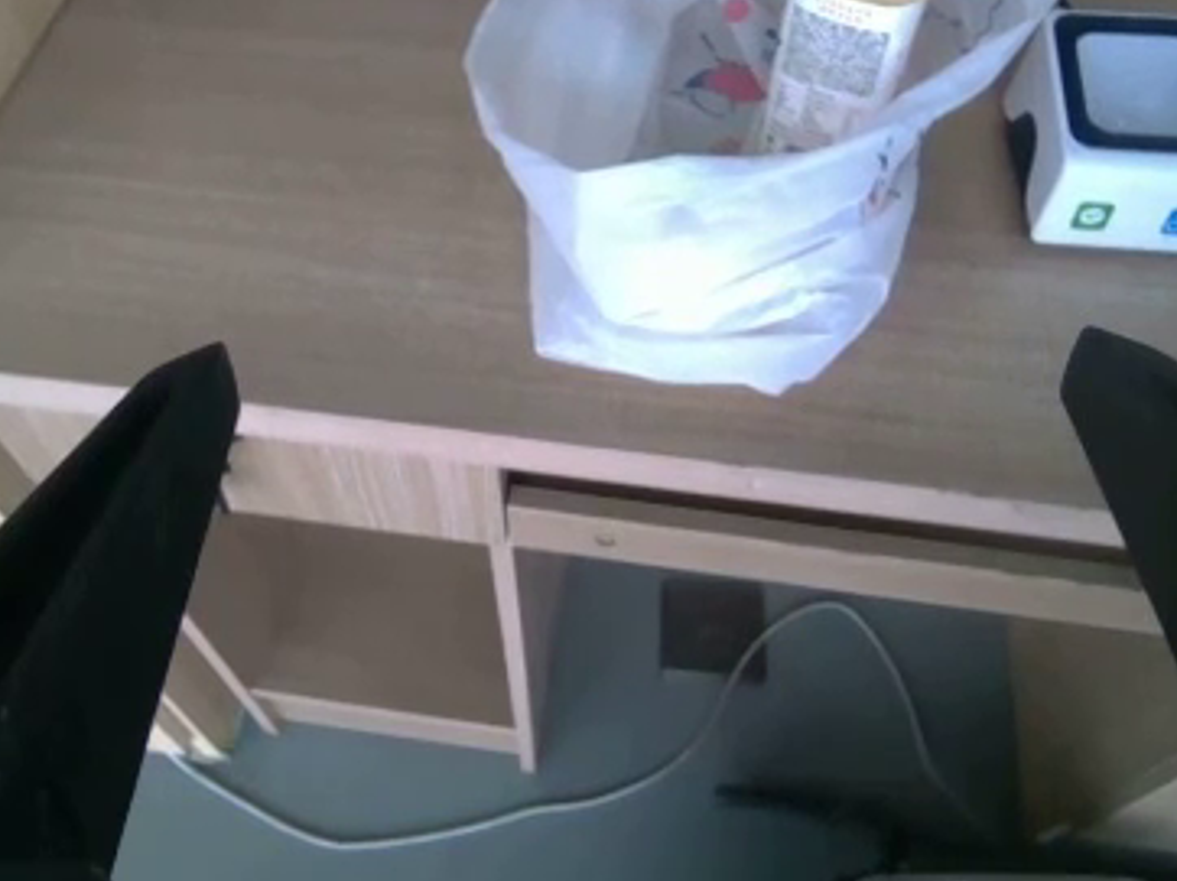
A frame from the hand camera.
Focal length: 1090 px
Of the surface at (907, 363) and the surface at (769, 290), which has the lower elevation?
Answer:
surface at (907, 363)
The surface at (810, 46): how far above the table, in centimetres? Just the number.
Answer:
9.3
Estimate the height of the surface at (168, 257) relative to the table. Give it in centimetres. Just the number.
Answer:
0.0
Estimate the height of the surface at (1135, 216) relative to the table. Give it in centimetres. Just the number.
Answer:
2.6
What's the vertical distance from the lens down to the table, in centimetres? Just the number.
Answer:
41.7
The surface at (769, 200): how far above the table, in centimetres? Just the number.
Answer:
9.9
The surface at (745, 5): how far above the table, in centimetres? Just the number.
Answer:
1.7
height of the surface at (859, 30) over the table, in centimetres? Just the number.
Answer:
10.8
